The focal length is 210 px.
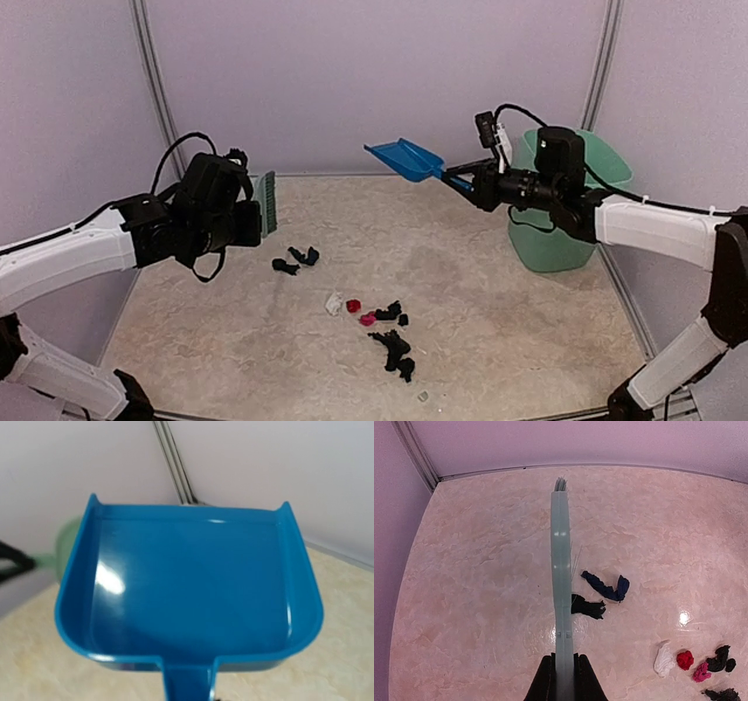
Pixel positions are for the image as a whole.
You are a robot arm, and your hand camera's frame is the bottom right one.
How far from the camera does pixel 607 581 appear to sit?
32.9cm

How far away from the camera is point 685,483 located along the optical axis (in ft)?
1.459

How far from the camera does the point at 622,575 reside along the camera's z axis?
0.333 metres

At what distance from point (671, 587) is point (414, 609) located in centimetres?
46.2

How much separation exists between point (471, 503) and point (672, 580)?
1.442 ft

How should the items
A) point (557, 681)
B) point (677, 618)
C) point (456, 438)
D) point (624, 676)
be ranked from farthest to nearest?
point (456, 438) > point (677, 618) > point (624, 676) > point (557, 681)

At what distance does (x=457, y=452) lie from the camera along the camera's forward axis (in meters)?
0.442

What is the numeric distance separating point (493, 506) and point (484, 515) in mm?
28

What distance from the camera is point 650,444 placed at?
0.439m

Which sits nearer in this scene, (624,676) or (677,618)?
(624,676)

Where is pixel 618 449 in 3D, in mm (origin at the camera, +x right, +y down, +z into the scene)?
(145, -285, 459)

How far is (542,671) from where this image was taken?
7.7 cm

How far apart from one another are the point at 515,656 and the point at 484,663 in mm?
50

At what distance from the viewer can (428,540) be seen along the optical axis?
38.0 centimetres

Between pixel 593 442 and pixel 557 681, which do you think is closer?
pixel 557 681

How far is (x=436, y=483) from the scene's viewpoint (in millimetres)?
496

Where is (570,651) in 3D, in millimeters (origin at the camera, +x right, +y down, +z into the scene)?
(4, 40, 85)
